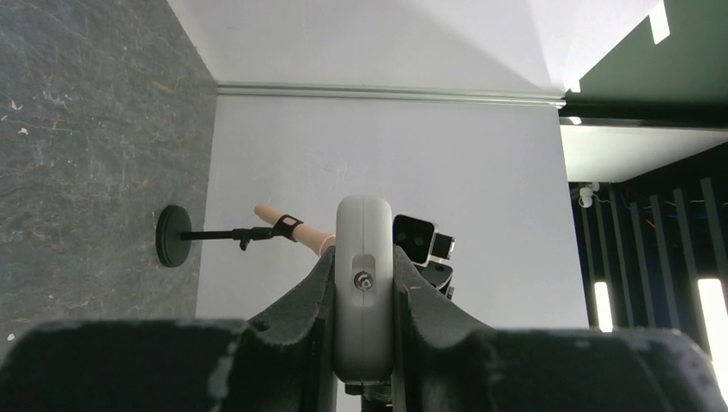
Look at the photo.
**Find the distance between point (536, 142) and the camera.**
Approximately 1009 millimetres

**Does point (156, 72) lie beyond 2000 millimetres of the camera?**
No

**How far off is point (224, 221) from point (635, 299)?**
Approximately 2402 millimetres

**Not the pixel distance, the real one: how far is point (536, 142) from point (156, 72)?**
Approximately 907 millimetres

